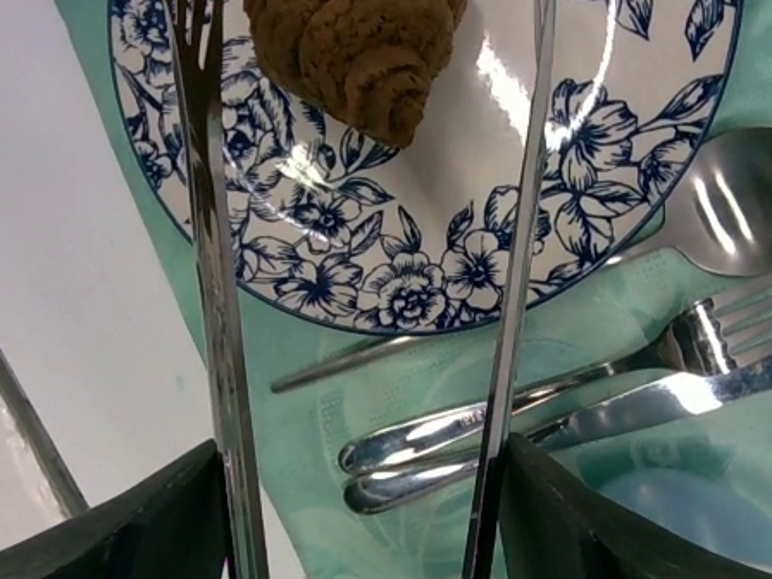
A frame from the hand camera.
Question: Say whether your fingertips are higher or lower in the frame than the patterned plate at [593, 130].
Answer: lower

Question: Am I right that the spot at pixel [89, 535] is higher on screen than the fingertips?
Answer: no

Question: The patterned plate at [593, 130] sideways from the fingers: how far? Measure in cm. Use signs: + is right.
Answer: 7.4

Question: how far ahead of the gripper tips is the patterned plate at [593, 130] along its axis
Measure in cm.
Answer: 12.3

